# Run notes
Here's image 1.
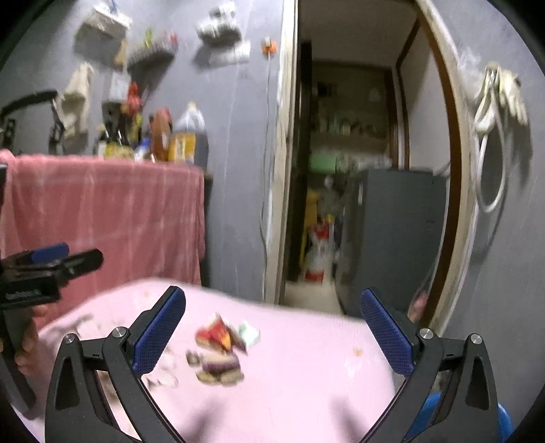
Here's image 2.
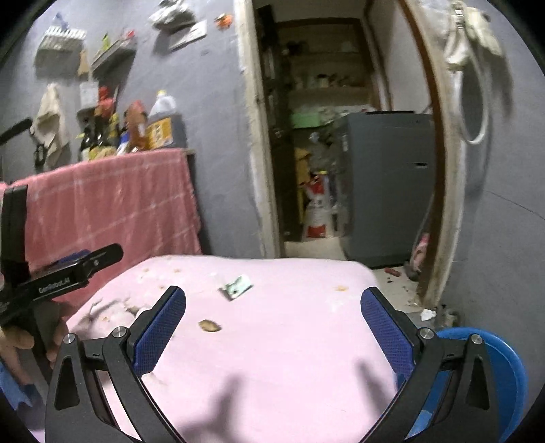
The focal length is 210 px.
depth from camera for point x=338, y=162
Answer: 127.0 centimeters.
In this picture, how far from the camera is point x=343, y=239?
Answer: 132.3 centimeters.
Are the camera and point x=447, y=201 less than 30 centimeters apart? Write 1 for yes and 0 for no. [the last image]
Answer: 0
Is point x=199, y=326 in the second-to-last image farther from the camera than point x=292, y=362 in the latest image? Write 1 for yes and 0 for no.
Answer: 1
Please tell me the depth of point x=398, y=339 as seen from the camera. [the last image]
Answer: 6.4 centimeters.
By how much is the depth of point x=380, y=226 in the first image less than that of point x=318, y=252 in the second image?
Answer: 50.7 centimeters.
